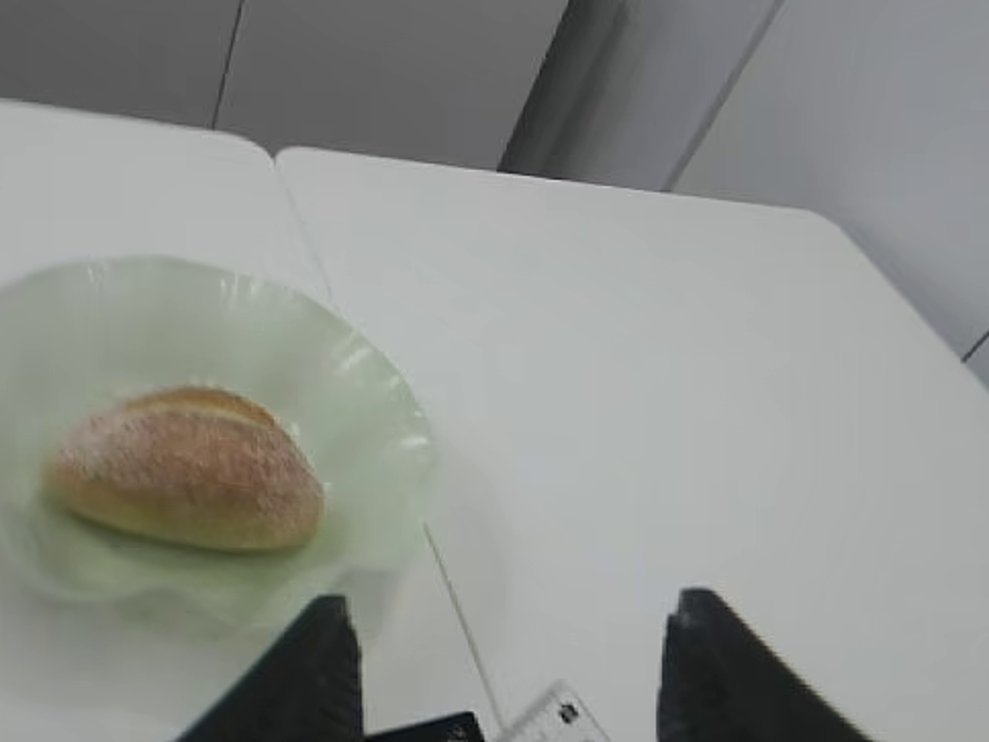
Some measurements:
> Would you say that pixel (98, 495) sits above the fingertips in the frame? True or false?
True.
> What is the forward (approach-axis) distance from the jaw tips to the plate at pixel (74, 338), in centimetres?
It's 35.3 cm.
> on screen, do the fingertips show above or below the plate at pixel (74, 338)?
In the picture, the fingertips are below the plate at pixel (74, 338).
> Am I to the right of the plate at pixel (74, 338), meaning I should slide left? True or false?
True.
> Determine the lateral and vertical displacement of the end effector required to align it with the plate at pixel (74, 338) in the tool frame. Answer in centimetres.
It's 19.8 cm left and 9.3 cm down.
